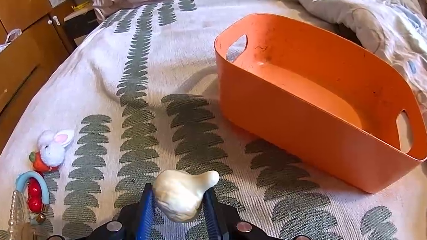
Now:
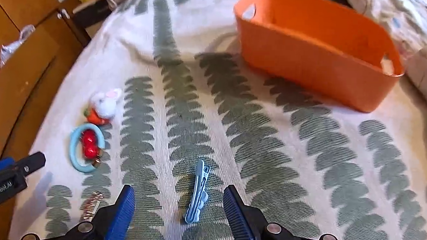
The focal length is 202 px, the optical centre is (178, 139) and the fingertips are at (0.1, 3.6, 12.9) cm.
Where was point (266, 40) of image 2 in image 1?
[250, 89]
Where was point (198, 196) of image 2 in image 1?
out of view
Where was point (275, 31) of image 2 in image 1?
[262, 79]
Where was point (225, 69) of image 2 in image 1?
[197, 122]
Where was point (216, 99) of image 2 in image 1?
[179, 164]
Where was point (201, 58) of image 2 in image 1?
[169, 102]
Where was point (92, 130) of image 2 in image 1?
[36, 180]
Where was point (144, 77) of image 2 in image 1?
[103, 116]
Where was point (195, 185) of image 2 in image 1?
out of view
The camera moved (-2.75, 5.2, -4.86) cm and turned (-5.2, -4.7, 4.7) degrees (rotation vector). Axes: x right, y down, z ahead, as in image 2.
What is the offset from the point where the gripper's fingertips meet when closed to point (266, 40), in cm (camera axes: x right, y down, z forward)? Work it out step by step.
In image 1: (250, 89)
Lens distortion: too large to triangulate
Estimated depth ≈ 16.2 cm
Right of the camera ≈ 8.4 cm
Down from the camera ≈ -9.4 cm
From the fingertips = (right, down, depth) - fingertips = (8.4, -9.4, 16.2) - (0.1, 3.6, 12.9) = (8.3, -13.0, 3.3) cm
Is that point where the fingertips would close? no
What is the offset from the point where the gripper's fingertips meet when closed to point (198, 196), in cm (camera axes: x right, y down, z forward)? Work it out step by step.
In image 1: out of view, so can't triangulate
Estimated depth ≈ 16.9 cm
Right of the camera = (x - centre x) × depth / focal length = (198 - 178) × 16.9 / 202 = 1.7 cm
Down from the camera = (y - centre y) × depth / focal length = (196 - 139) × 16.9 / 202 = 4.8 cm
From the fingertips = (right, down, depth) - fingertips = (1.7, 4.8, 16.9) - (0.1, 3.6, 12.9) = (1.6, 1.2, 4.0) cm
Is that point where the fingertips would close? no
